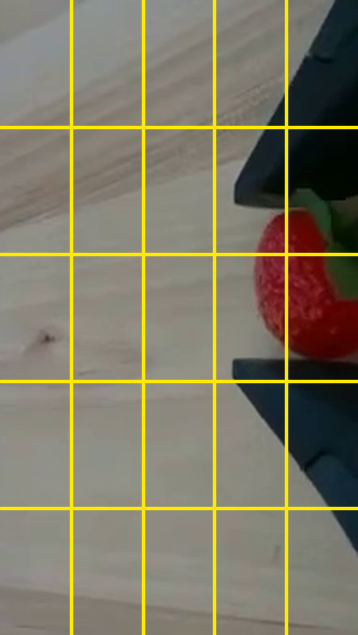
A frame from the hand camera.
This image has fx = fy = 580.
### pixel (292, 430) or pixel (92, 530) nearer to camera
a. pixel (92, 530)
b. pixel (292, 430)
b.

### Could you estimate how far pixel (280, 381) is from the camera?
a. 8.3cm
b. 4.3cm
a.

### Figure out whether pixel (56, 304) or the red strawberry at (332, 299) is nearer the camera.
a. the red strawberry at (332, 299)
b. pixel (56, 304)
a.

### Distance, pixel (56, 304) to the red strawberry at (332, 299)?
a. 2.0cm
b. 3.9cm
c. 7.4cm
c.

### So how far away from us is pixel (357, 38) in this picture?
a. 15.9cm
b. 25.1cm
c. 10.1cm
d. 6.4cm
d.

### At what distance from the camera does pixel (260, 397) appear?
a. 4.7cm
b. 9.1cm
b.

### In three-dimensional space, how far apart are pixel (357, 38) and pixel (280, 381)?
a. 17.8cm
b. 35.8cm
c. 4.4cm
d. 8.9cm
c.

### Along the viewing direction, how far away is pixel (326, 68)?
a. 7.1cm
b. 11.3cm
a.

